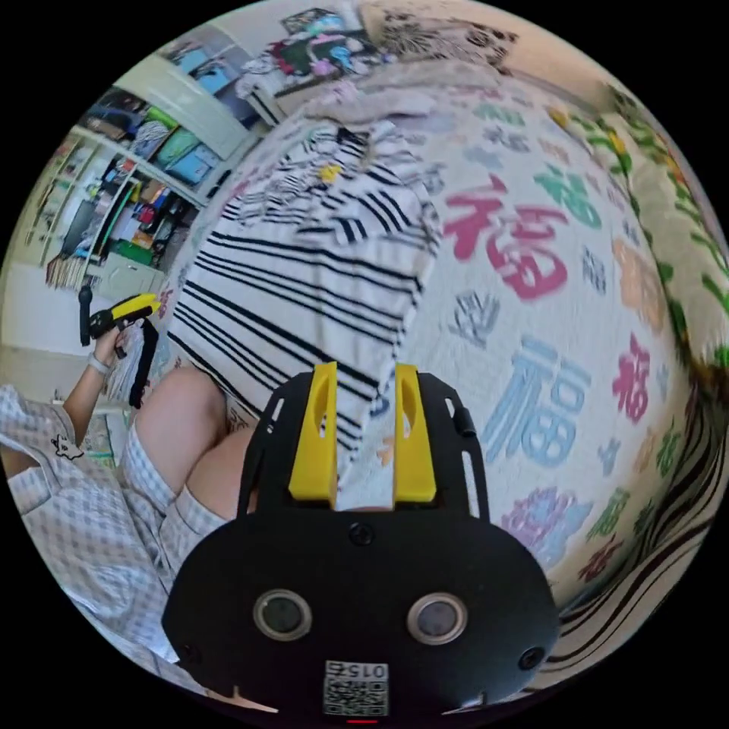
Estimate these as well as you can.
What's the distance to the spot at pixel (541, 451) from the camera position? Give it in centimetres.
19.7 cm
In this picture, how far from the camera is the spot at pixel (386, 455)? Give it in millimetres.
251 mm
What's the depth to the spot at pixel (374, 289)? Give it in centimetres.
26.8 cm
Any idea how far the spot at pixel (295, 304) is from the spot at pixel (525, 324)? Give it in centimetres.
31.7 cm
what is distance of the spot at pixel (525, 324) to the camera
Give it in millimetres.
211 mm
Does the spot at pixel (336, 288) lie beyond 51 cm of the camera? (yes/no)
no
